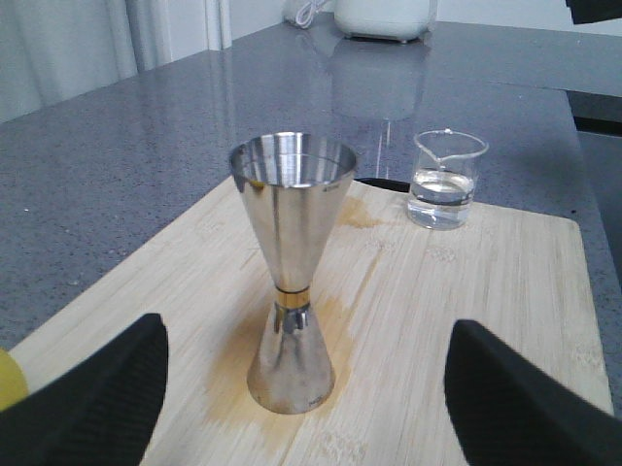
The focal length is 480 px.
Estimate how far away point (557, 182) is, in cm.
46.2
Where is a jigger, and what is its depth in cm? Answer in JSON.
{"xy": [293, 282], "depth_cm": 18.8}
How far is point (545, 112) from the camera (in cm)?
64.3
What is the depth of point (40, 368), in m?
0.231
